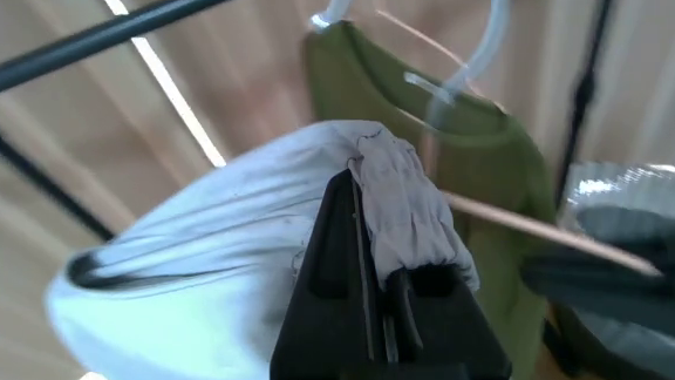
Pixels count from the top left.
Q: From the camera, how far is the spot at pixel <663, 182>, in millimetres?
A: 864
Q: How far back from the lens is the spot at pixel <86, 181>, in millimetres?
A: 787
Q: Give me the depth of the spot at pixel <656, 143>. Report lengths in millimetres.
A: 1158
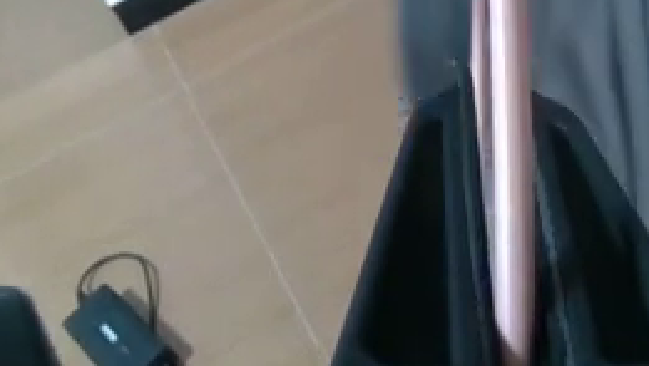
Q: From the camera, how far is the spot at pixel <307, 110>, in millimetres?
A: 1648
Q: How far back from the lens is the spot at pixel <346, 190>, in millimetres?
A: 1500
Q: Give me the depth of the spot at pixel <33, 8>. Report lengths in millimetres.
A: 2224
